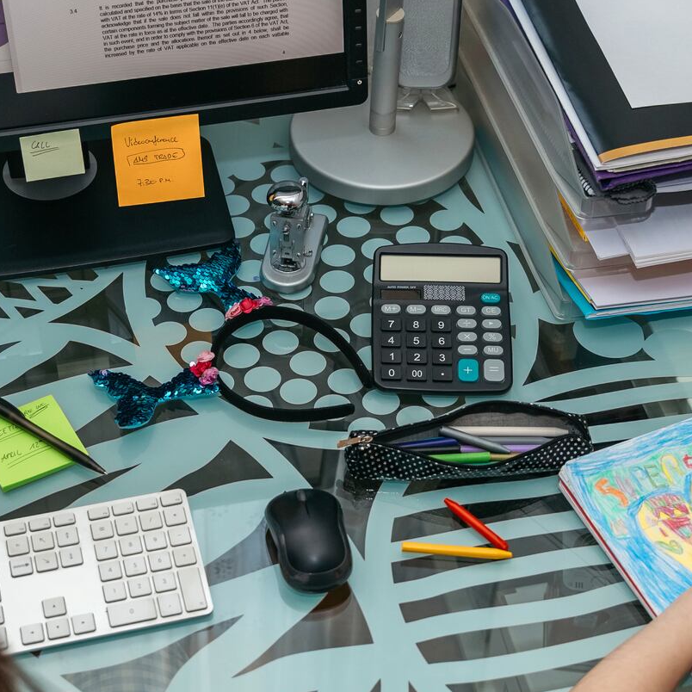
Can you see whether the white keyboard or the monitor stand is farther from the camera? The monitor stand
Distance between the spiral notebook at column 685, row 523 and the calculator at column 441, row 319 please ~25.3 centimeters
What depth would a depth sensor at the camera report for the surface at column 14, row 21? ~117.4 centimeters
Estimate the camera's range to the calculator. ~123.8 centimeters
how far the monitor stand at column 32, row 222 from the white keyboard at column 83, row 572 ~35.7 centimeters
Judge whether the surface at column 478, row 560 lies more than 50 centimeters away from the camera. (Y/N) Y
